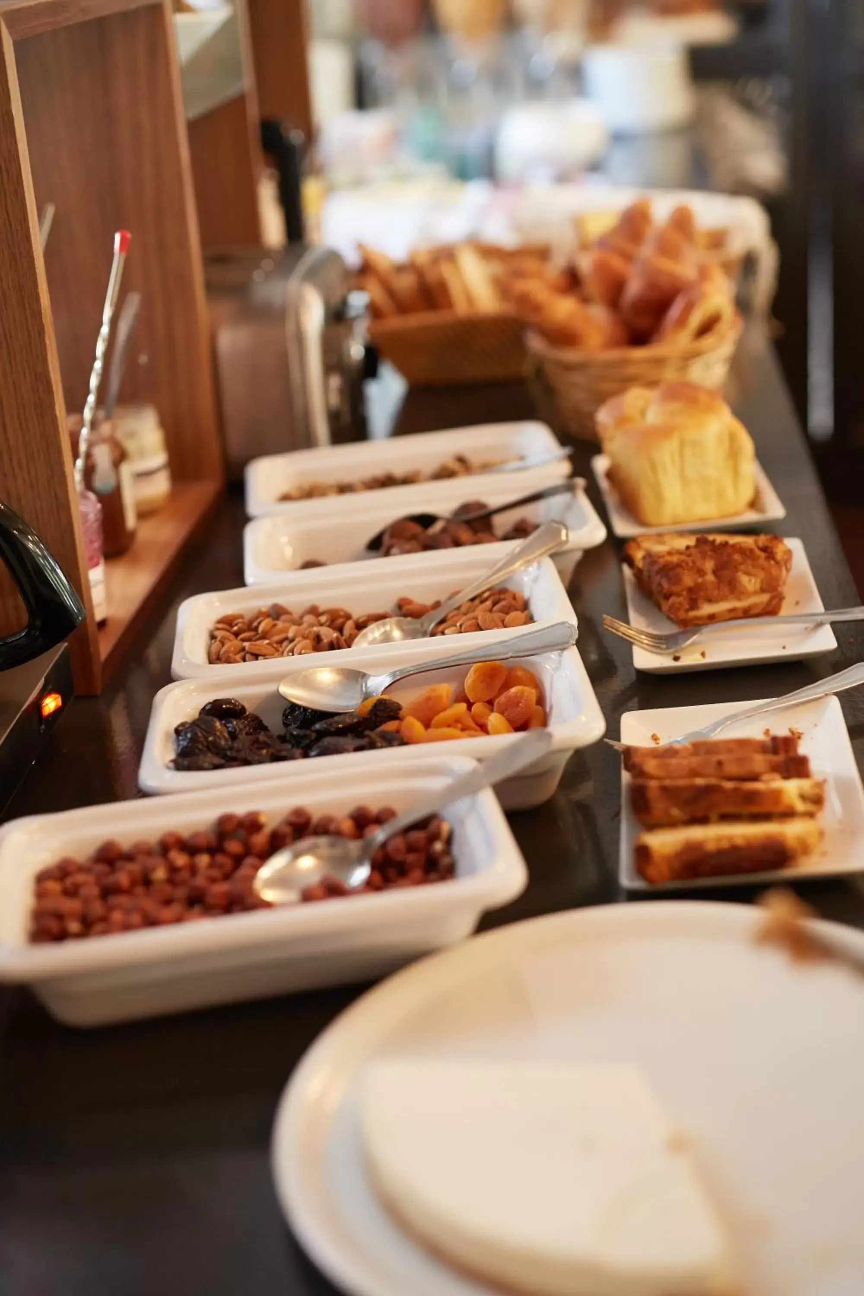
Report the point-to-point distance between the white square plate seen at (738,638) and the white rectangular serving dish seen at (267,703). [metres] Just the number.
0.34

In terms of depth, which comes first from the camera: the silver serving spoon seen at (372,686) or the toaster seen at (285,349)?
silver serving spoon

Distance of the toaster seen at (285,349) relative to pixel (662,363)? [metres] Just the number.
0.35

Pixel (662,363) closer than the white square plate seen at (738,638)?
No

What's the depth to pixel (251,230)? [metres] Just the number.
2.36

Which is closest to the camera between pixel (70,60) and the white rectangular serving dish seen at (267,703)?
white rectangular serving dish seen at (267,703)

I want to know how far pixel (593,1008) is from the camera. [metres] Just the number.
1.16

